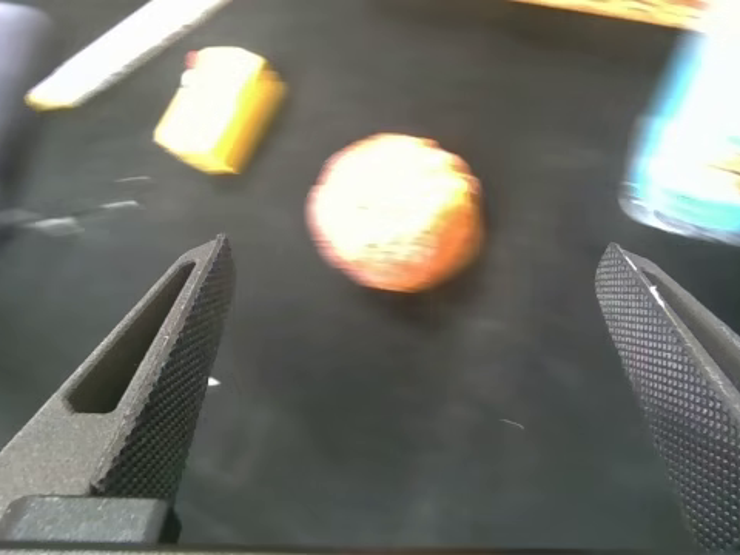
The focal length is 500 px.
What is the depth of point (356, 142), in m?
0.293
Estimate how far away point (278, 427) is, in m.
0.270
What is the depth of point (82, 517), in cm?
6.4
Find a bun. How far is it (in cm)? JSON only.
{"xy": [396, 211], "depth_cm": 22.2}
